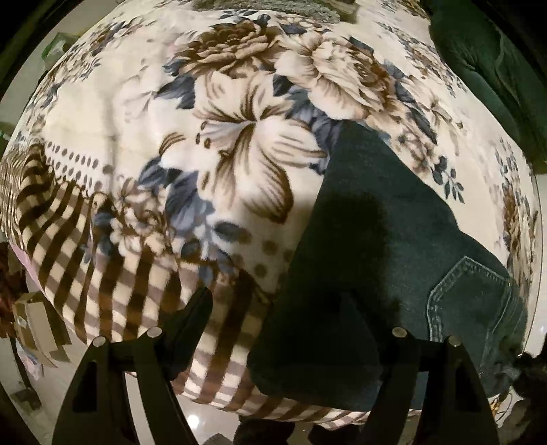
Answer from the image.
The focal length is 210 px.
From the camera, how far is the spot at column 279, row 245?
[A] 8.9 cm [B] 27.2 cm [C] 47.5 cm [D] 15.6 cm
D
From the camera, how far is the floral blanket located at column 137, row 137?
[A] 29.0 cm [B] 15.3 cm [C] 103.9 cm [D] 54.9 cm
B
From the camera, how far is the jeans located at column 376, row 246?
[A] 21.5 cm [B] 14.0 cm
B
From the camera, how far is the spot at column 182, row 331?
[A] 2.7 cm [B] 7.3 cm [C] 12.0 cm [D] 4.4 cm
B
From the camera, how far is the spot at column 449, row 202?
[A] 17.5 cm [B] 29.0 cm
A
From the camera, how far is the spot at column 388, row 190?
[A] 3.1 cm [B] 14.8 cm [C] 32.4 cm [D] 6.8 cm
B
